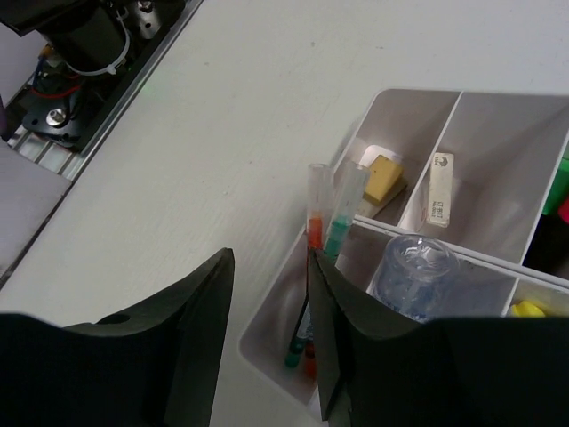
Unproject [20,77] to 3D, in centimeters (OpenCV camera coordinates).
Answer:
(-27.6, -14.7, 35.9)

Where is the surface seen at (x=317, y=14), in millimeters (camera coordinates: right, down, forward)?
(33, -203, 344)

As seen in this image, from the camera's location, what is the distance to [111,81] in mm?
332

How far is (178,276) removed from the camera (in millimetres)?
276

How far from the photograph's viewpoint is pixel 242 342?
18.9cm

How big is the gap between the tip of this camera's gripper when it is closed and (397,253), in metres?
0.06

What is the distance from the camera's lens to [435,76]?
307 millimetres

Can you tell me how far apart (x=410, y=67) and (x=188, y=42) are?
21.9cm

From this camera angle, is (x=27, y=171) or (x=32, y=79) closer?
(x=27, y=171)

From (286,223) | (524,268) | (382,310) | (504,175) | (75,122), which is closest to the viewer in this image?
(382,310)

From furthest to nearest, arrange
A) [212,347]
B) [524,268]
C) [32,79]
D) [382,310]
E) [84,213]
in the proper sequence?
[32,79] → [84,213] → [524,268] → [212,347] → [382,310]

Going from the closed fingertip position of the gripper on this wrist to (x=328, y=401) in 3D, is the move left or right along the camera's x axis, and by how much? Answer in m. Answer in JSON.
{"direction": "right", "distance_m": 0.017}

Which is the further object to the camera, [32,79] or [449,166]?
[32,79]

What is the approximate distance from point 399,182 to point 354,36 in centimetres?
16.3

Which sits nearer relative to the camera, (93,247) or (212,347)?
(212,347)

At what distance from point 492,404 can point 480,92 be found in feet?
0.67

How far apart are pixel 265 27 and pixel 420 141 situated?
20.3 cm

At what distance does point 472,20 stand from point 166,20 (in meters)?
0.30

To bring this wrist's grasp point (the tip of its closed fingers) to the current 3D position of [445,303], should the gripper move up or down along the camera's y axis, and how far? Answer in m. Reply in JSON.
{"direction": "down", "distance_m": 0.022}

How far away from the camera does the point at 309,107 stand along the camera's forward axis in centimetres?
31.1

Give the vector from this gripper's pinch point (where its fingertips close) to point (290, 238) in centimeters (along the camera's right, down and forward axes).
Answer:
(1.1, -0.1, 12.6)

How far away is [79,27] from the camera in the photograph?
0.28m

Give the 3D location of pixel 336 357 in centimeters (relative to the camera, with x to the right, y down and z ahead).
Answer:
(1.1, 2.9, 7.3)

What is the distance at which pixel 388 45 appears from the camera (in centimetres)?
32.3

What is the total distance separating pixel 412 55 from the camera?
31.7cm

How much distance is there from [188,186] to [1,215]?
0.569ft

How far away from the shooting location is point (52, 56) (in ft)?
1.10
